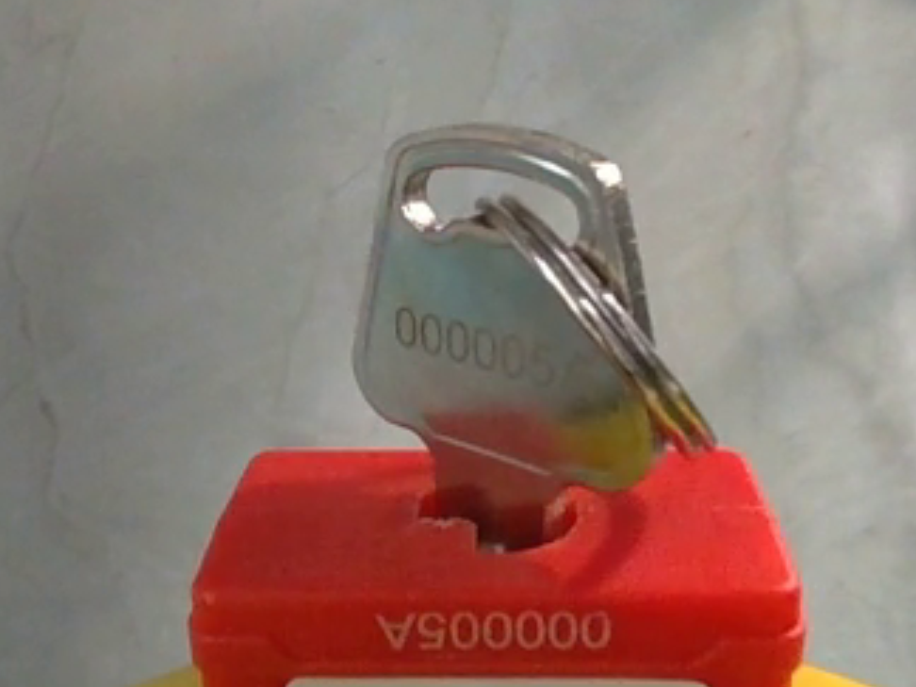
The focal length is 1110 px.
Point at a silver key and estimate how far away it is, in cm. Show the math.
Pixel: (482, 354)
Endpoints: (358, 350), (645, 318)
Size in the image = √((645 − 358)² + (350 − 318)²) = 289 px
True size ≈ 1.9 cm
Distance = focal length × true size ÷ size in the image = 1110 × 1.9 ÷ 289 = 7.3 cm
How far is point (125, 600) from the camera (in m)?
0.26
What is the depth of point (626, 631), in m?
0.07
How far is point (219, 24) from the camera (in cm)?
30.2
